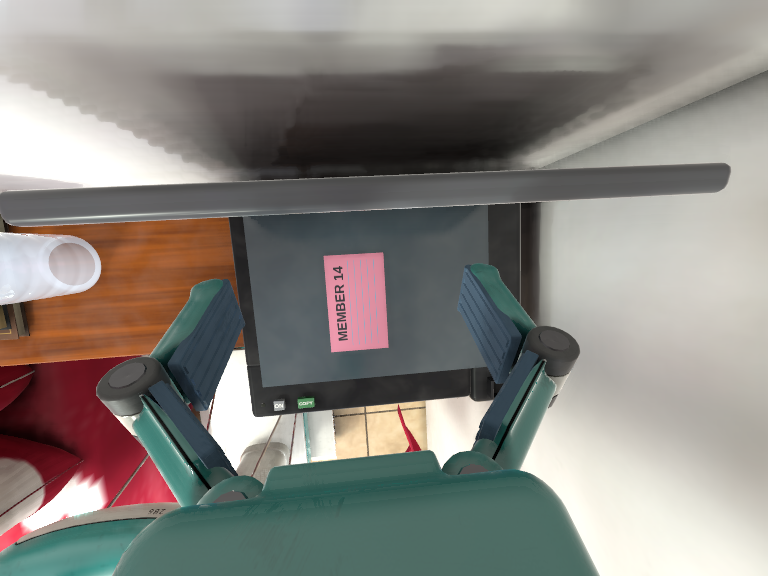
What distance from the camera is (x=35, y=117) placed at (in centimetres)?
20.4

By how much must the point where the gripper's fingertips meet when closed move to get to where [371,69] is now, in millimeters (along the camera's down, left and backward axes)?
(-123, -7, -36)

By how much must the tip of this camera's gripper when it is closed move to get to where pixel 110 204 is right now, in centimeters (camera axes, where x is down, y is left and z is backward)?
(-3.8, 10.4, 0.2)

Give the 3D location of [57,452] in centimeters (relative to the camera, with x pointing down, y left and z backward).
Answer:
(40.9, 81.2, -77.0)

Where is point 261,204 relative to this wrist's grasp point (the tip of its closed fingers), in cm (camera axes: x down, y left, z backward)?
(-4.0, 4.1, -0.4)

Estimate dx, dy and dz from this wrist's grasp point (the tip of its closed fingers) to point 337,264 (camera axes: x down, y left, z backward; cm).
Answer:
(-3.2, 4.5, -25.9)

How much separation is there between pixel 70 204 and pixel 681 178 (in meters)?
0.28

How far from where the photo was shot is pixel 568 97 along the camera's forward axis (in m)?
0.22

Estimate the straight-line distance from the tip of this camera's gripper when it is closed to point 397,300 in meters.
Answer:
0.28

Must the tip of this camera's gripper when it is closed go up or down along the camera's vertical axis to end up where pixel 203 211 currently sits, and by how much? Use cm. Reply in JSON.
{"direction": "up", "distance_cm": 3.7}

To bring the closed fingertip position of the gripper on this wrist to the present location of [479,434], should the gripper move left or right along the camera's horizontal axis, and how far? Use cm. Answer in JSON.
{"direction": "right", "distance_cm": 3.8}

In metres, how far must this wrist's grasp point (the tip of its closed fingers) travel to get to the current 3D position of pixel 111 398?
0.08

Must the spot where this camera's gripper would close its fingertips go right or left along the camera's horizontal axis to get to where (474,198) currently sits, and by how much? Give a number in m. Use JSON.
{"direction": "right", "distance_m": 0.057}

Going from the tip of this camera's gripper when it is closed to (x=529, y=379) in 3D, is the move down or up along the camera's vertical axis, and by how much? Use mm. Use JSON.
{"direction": "down", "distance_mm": 22}

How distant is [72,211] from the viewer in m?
0.13

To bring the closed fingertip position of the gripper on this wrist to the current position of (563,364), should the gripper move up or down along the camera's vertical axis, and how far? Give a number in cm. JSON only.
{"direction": "down", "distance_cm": 2.0}

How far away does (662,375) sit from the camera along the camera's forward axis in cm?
28.2

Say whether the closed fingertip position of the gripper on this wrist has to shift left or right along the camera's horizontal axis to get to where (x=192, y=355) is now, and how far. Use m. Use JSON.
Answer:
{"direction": "left", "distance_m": 0.045}
